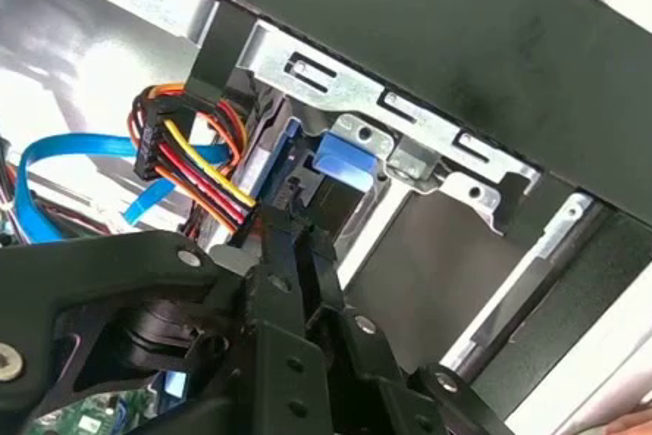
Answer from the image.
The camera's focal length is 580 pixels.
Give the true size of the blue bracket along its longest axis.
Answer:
Around 1.8 cm.
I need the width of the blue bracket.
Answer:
Around 1.0 cm.
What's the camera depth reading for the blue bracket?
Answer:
Around 15.7 cm.
